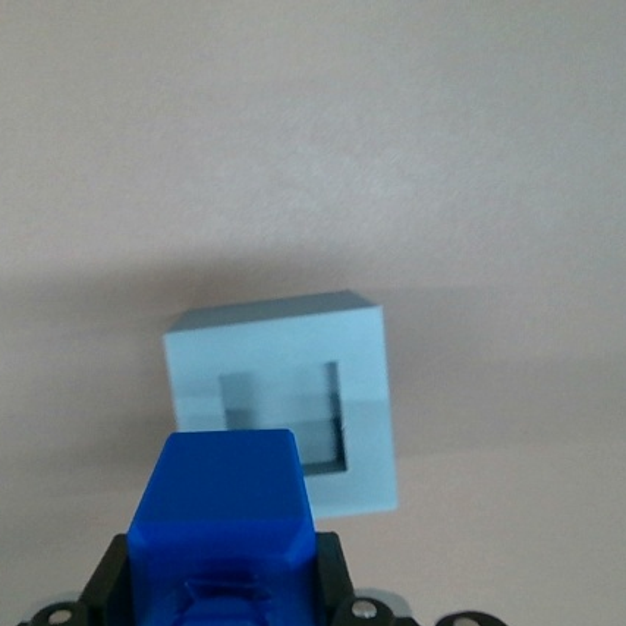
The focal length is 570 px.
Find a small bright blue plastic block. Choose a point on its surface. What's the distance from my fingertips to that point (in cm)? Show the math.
Where the fingertips would meet: pixel (230, 547), depth ≈ 15.5 cm
Small bright blue plastic block: pixel (222, 531), depth ≈ 13.6 cm
Forward = object depth − fingertip depth = 13.6 − 15.5 = -1.9 cm
Right of the fingertips ≈ -0.1 cm
Down from the fingertips ≈ -1.0 cm
Total distance = √(forward² + right² + down²) = √((-1.9)² + (-0.1)² + (-1.0)²) = 2.1 cm
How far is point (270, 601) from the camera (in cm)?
13.1
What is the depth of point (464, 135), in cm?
29.4
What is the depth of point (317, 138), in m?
0.293
